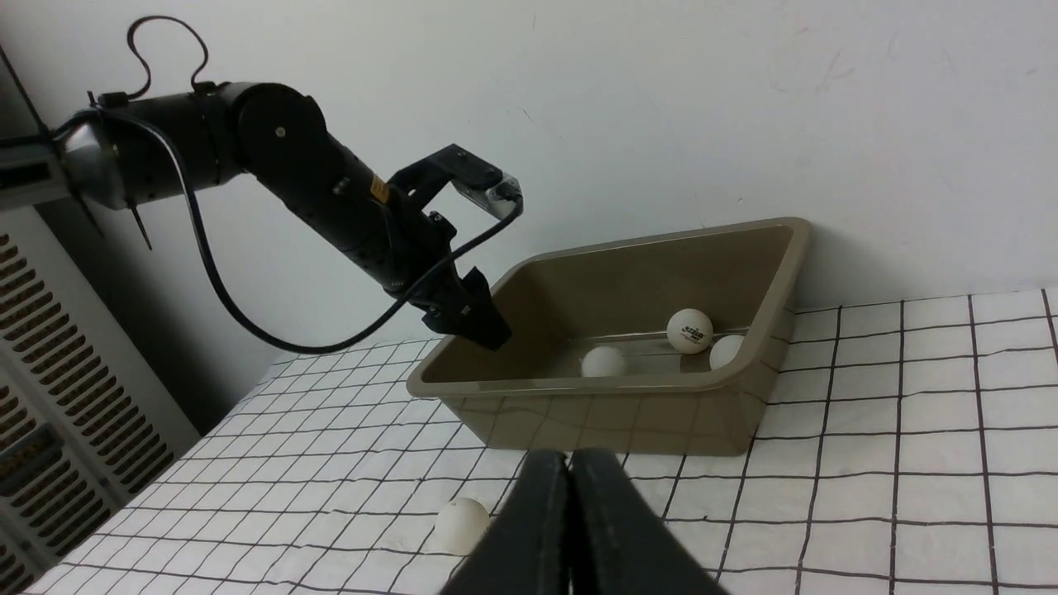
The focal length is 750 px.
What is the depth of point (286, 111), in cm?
47.9
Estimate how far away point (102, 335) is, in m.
1.140
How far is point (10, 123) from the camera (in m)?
1.043
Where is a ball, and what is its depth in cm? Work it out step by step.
Position in the image: (688, 329)
Edge pixels: (674, 347), (705, 315)
Size in the image = sqrt((705 - 674)^2 + (347 - 315)^2) = 45 px
Actual size ≈ 3.9 cm
Distance = focal length * actual size / size in the image = 750 * 3.9 / 45 = 65.0 cm
